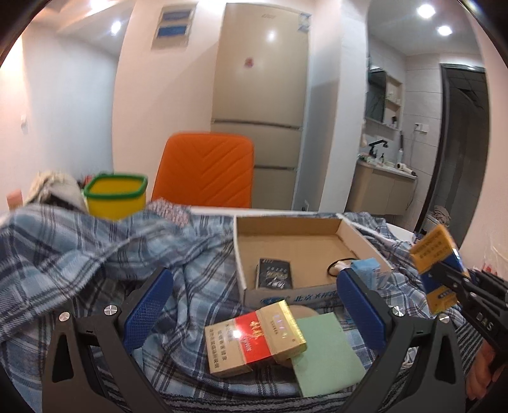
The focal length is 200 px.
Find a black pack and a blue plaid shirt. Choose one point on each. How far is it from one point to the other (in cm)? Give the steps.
Black pack: at (275, 273), depth ≈ 25.7 cm
Blue plaid shirt: at (95, 248), depth ≈ 13.6 cm
Difference in the image plane ≈ 18.4 cm
Depth difference = 25.7 - 13.6 = 12.1 cm
Distance = √(difference in the image plane² + depth difference²) = √(18.4² + 12.1²) = 22.0 cm
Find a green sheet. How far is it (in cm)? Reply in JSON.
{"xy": [324, 349], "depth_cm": 14.9}
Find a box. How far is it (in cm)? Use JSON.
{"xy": [298, 222], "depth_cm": 39.1}
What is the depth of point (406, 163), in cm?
158.0
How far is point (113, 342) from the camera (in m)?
0.043
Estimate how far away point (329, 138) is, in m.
1.193
